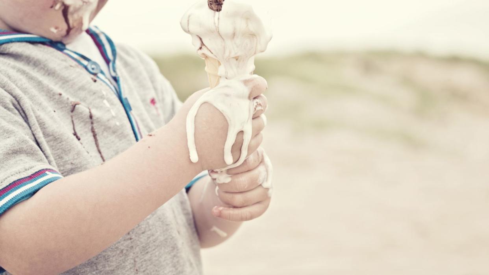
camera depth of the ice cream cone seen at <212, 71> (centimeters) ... 69.3
